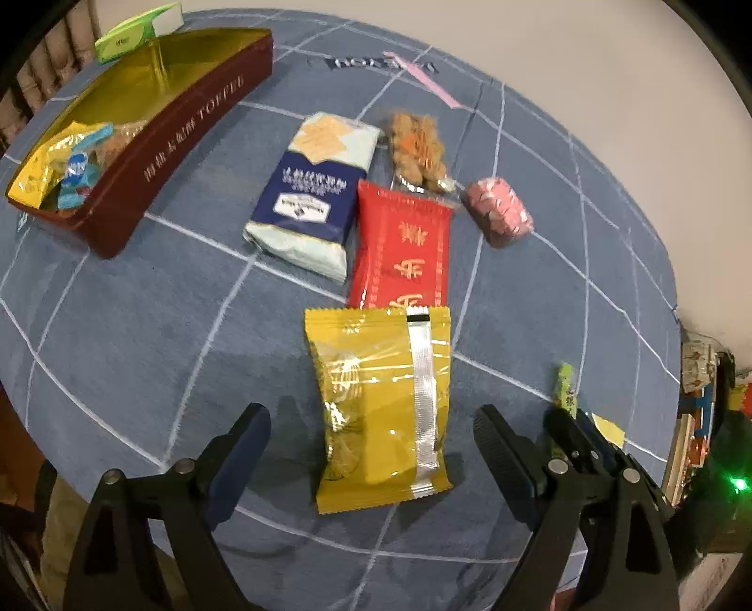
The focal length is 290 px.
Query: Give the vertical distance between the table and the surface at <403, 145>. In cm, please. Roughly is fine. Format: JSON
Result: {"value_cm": 2}
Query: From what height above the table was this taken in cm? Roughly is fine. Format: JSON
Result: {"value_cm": 15}
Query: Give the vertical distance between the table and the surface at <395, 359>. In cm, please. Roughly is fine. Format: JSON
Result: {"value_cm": 2}
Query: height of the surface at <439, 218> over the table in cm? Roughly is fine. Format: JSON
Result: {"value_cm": 2}
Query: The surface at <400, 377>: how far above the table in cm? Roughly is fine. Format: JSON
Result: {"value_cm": 2}
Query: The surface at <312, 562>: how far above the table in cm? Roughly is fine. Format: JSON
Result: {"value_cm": 0}
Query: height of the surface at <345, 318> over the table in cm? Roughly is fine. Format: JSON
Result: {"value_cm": 2}
